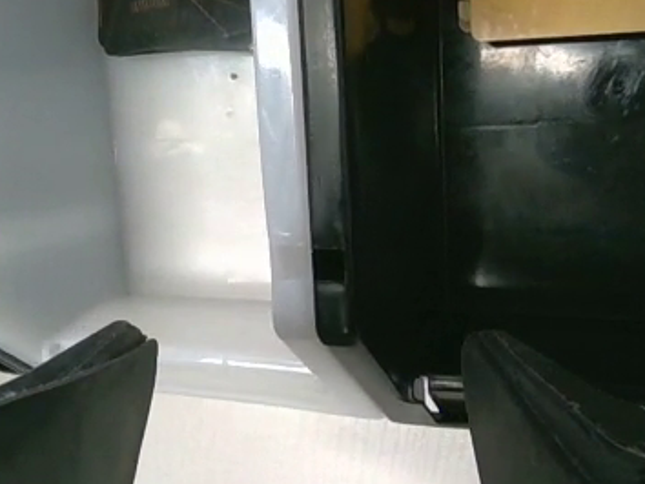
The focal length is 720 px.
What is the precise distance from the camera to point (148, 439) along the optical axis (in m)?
0.279

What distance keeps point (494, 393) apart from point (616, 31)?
0.107 meters

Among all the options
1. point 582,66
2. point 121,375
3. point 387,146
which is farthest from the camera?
point 582,66

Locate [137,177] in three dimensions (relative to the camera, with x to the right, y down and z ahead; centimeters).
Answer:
(-6.7, -2.3, 25.9)

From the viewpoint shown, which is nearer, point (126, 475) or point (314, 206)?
point (126, 475)

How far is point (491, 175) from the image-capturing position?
8.25 inches

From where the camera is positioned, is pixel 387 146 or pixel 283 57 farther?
pixel 387 146

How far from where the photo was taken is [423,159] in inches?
7.87

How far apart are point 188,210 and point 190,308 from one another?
35 millimetres

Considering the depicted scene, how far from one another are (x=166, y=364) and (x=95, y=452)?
4.25 inches

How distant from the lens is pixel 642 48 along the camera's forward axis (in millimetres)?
187

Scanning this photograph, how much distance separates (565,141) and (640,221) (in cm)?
3.0

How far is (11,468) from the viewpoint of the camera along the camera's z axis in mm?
81

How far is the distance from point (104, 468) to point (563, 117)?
0.490ft

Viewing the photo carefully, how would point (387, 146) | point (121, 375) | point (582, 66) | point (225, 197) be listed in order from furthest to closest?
point (225, 197) → point (582, 66) → point (387, 146) → point (121, 375)

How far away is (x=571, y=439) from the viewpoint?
88mm

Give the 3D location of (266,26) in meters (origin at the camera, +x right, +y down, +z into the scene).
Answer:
(-0.012, -0.045, 0.150)

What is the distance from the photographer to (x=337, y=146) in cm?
15.0

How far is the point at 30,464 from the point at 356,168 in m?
0.092

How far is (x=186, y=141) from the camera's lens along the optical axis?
0.248 meters

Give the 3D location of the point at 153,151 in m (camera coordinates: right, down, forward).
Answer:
(-0.060, -0.032, 0.254)

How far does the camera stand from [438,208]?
0.214 meters

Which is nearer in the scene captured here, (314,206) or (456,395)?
(314,206)
